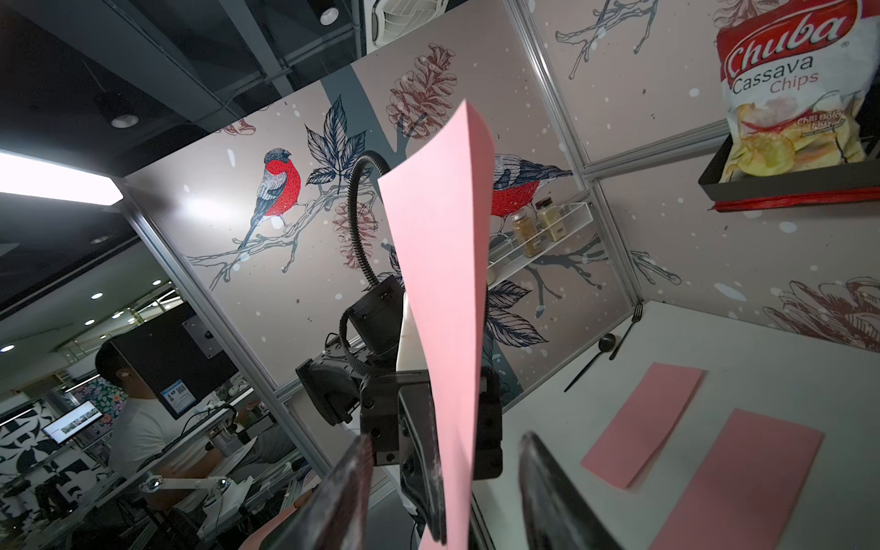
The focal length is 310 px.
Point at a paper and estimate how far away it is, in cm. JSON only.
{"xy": [734, 507], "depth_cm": 44.5}
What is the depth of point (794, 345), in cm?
59.6
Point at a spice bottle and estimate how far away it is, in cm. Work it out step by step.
Pixel: (548, 212)
Edges: (542, 199), (559, 240)
Size in pixels = √((559 − 542)² + (240 − 199)²) = 44 px
Actual size ≈ 10.9 cm
Depth = focal length × actual size ÷ size in pixels = 310 × 10.9 ÷ 44 = 76.8 cm
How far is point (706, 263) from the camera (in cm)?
75.0
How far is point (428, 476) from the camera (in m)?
0.163
